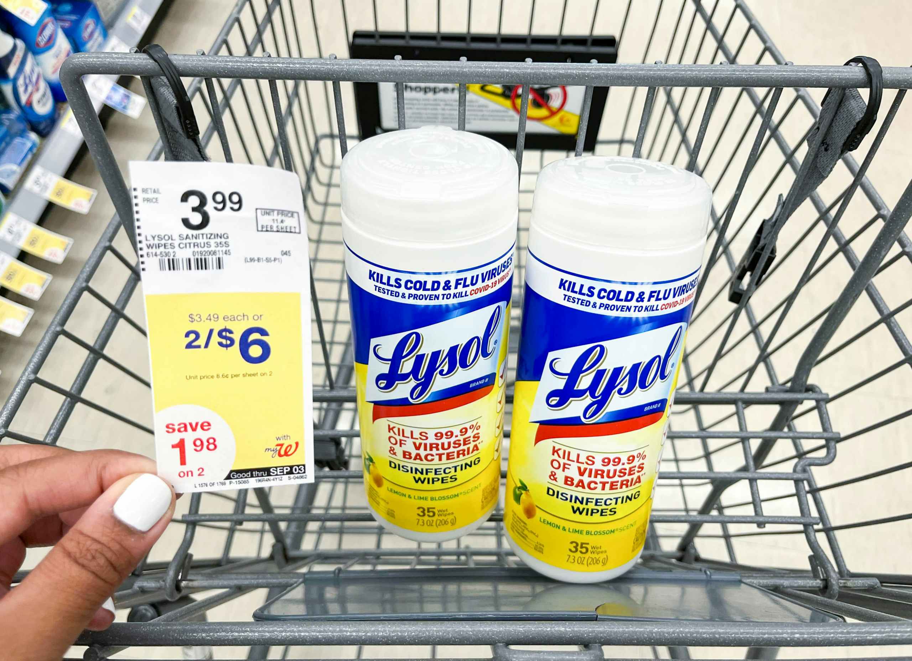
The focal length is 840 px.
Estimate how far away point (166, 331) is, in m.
0.381
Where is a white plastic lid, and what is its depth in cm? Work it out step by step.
Pixel: (621, 202)
Endpoints: (535, 194), (709, 211)
Size in the image = √((709 − 535)² + (211 − 194)²) = 175 px
Actual size ≈ 7.9 cm
Distance from the camera = focal length × actual size / size in the image = 840 × 7.9 / 175 = 37.9 cm
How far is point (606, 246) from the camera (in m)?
0.382
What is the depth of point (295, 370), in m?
0.399
